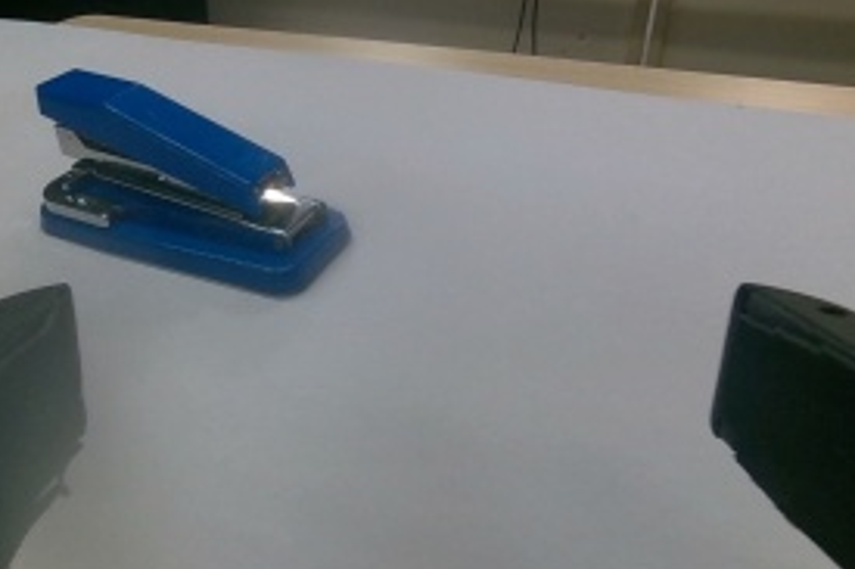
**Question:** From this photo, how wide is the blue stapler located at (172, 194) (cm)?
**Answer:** It's about 5.8 centimeters across.

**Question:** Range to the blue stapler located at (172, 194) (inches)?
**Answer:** Estimated at 10.4 inches.

